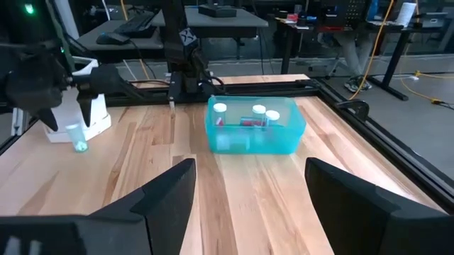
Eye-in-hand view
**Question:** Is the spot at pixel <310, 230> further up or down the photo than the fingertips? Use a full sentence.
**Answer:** The spot at pixel <310, 230> is further down in the photo.

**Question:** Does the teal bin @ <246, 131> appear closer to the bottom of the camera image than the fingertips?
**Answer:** No.

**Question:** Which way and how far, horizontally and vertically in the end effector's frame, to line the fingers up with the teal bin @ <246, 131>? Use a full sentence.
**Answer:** In the gripper's frame, pointing the fingers straight at the teal bin @ <246, 131> calls for a shift of 1.5 cm to the right and 9.3 cm down.

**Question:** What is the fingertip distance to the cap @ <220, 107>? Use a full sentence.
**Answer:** Right now, the cap @ <220, 107> is 36.0 cm from the gripper tips.

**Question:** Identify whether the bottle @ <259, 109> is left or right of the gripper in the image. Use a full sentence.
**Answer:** From the hand's current position, the bottle @ <259, 109> is to the right.

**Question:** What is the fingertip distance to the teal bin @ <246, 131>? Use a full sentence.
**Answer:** The gap from the gripper tips to the teal bin is around 29.7 cm.

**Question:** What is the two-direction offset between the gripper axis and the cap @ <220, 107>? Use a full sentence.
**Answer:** In the gripper's frame, pointing the fingers straight at the cap @ <220, 107> calls for a shift of 3.5 cm to the left and 6.9 cm down.

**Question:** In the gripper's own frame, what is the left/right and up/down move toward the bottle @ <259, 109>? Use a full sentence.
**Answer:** To center the bottle @ <259, 109> on the tool axis, the gripper moves 4.3 cm to the right and 7.0 cm down.

